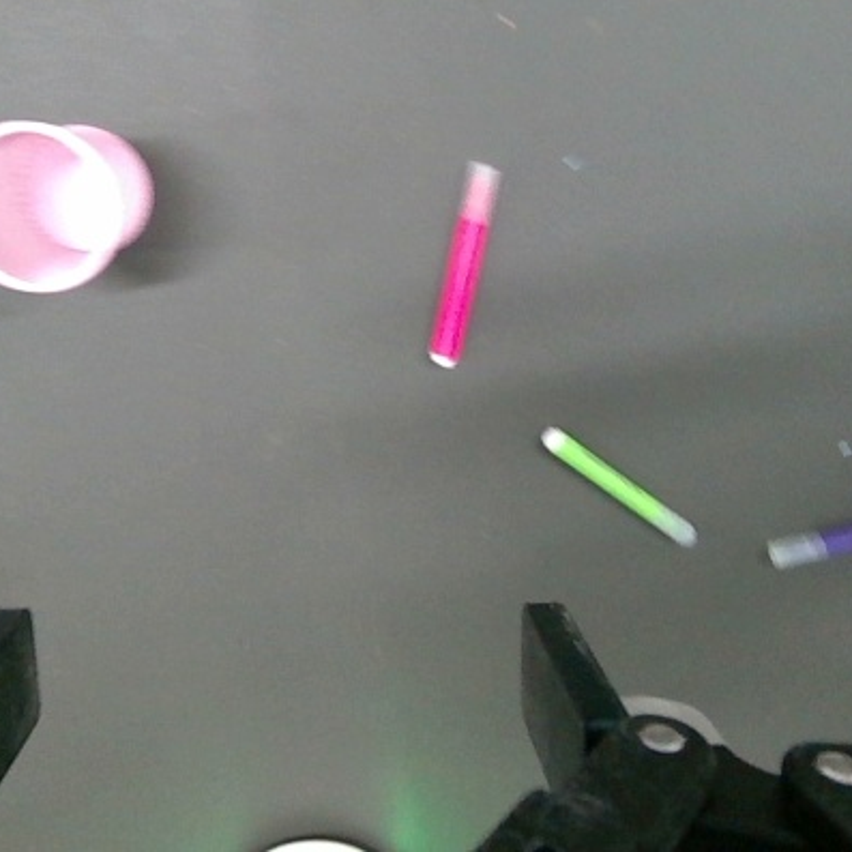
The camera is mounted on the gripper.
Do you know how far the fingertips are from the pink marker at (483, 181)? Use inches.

16.4 in

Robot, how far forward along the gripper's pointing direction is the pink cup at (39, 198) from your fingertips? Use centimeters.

37.2 cm

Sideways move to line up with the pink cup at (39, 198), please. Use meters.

0.177 m left

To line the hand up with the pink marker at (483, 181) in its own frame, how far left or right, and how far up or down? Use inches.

4.1 in right and 5.3 in up

